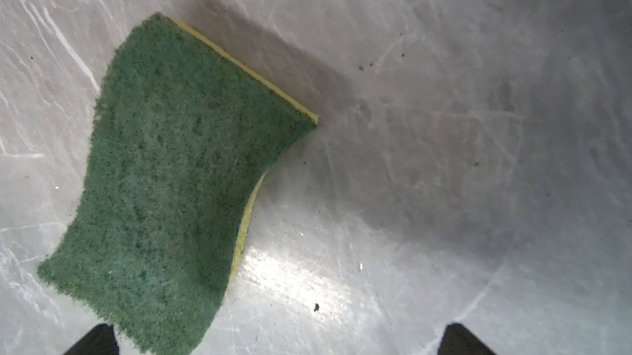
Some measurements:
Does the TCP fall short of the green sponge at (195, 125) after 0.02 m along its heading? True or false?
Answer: True
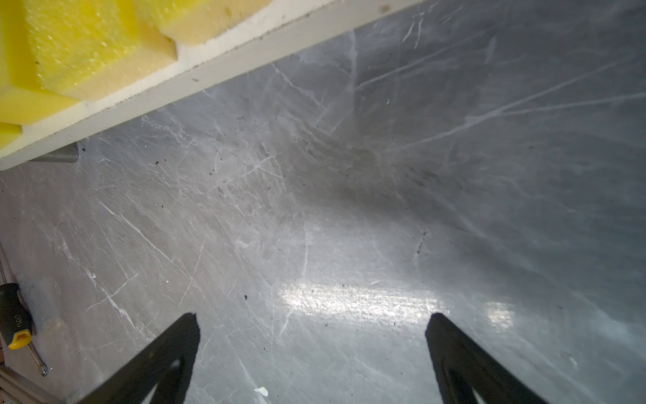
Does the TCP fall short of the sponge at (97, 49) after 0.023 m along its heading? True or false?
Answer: True
